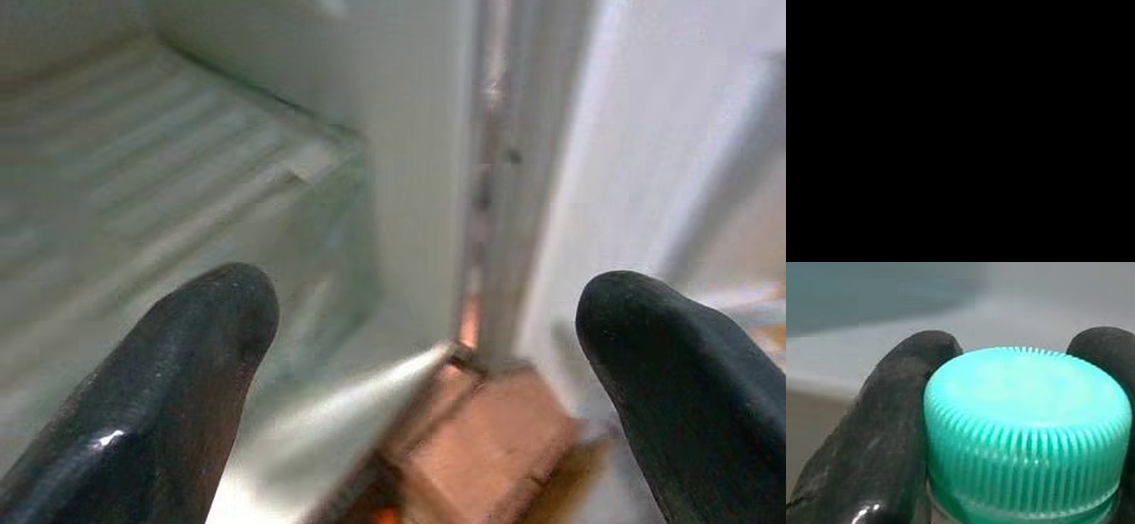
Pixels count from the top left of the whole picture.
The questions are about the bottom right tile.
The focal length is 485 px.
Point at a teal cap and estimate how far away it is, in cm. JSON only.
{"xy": [1027, 440], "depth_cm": 6.1}
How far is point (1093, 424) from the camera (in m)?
0.063
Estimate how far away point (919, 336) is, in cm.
9.0
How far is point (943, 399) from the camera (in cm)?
6.9
